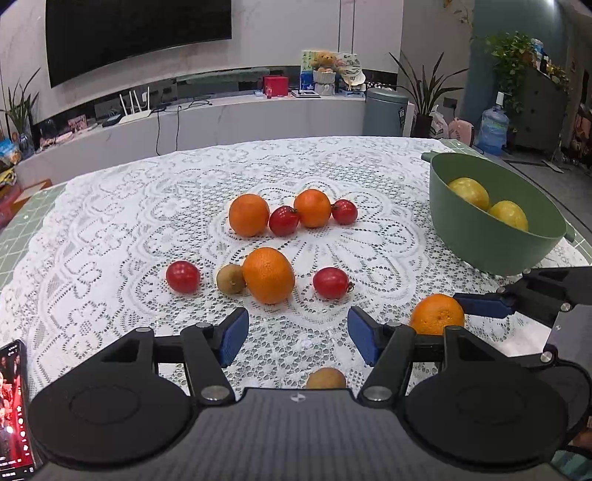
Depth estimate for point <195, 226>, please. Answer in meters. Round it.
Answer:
Close to 0.32 meters.
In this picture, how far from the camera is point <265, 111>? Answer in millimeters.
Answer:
The depth is 1419 millimeters.
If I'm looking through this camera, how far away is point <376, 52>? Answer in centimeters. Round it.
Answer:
It's roughly 152 centimeters from the lens.
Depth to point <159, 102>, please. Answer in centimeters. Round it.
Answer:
139 centimeters from the camera.
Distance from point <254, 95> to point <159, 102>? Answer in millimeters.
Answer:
About 604 millimeters apart.
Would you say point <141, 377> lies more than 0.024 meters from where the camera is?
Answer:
Yes
